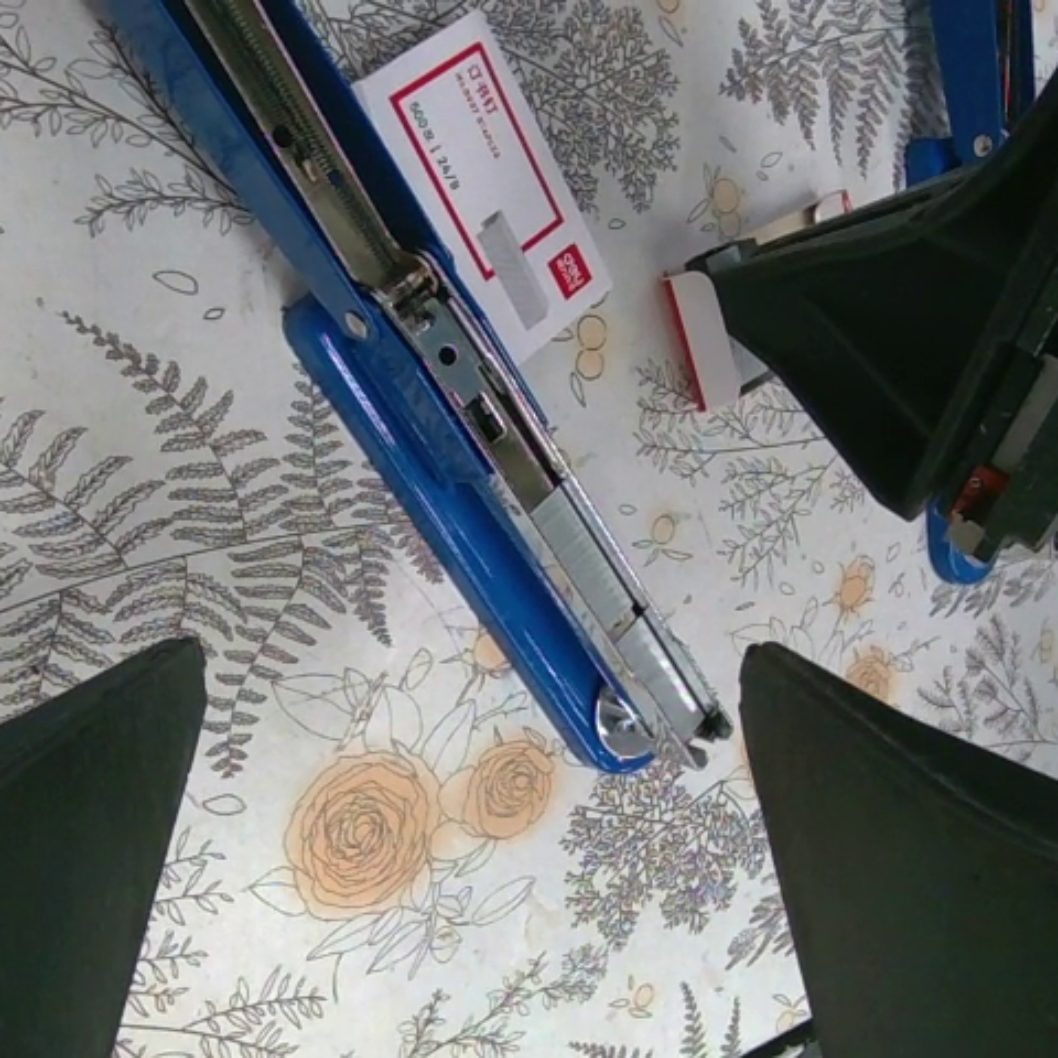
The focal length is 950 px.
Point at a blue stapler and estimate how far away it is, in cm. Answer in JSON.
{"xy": [395, 342], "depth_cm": 18.2}
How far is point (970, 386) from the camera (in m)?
0.18
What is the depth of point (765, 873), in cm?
30.4
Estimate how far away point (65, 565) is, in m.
0.18
